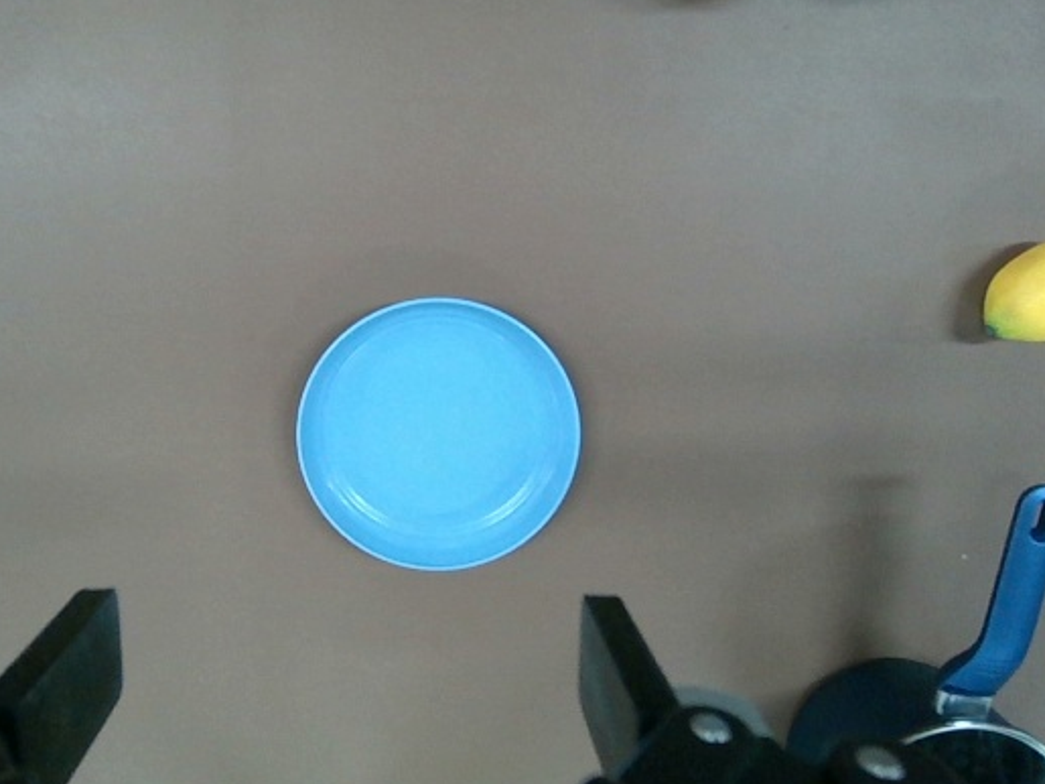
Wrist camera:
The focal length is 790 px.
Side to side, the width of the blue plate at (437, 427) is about 8 in.
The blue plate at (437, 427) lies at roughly 22 in from the camera.
